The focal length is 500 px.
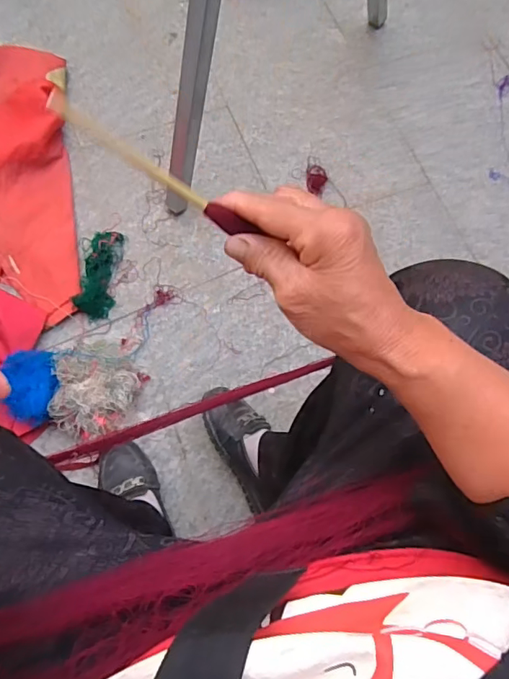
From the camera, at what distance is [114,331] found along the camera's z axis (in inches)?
32.98

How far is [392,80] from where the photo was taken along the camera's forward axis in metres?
1.035

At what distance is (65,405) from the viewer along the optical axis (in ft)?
2.392

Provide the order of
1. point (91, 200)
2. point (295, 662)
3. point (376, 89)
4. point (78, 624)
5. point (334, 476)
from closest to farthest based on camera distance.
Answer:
1. point (295, 662)
2. point (78, 624)
3. point (334, 476)
4. point (91, 200)
5. point (376, 89)

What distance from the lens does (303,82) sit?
1.009 meters

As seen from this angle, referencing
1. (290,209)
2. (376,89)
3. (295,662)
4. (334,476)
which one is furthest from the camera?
(376,89)

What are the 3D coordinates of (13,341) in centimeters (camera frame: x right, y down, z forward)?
(-37.9, 0.3, 77.8)

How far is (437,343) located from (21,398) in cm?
63.3

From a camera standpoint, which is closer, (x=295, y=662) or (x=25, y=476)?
(x=295, y=662)

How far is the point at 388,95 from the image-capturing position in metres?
1.025

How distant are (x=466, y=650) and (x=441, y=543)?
0.145 metres

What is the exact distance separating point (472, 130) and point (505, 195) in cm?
16.0

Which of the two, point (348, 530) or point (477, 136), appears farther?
point (477, 136)

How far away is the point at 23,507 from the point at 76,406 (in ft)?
1.227

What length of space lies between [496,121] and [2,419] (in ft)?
3.546

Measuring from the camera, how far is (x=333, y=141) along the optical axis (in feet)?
3.177

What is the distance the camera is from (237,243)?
0.984ft

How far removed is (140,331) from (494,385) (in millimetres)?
662

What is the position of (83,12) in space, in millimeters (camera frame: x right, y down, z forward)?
(-371, -711, 1077)

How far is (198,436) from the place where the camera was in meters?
0.784

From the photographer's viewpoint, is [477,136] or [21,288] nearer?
[21,288]

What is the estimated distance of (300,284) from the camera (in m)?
0.272

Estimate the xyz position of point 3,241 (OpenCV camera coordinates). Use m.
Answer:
(-0.435, -0.171, 0.858)
